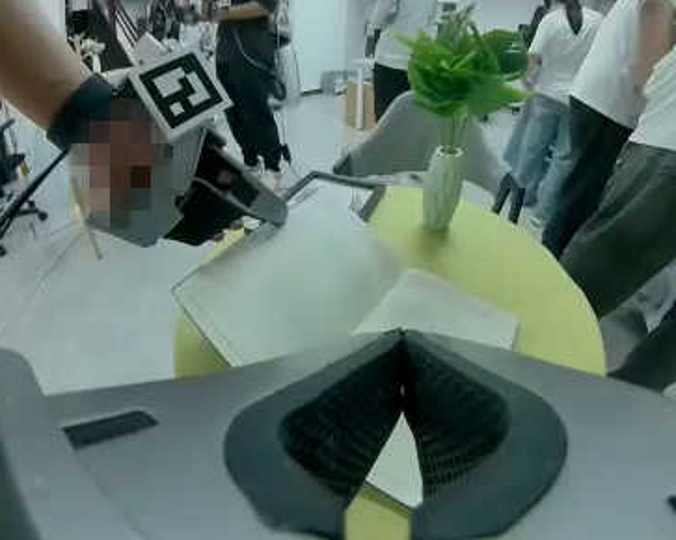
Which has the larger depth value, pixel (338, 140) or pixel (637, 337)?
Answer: Pixel (338, 140)
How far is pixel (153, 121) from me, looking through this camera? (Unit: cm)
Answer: ~18.8 centimeters
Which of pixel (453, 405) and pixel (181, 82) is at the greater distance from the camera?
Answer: Pixel (181, 82)
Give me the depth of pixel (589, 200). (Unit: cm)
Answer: ~71.9 centimeters
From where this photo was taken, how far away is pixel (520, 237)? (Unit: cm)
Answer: ~38.4 centimeters
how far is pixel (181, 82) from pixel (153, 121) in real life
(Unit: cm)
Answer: ~3.9 centimeters
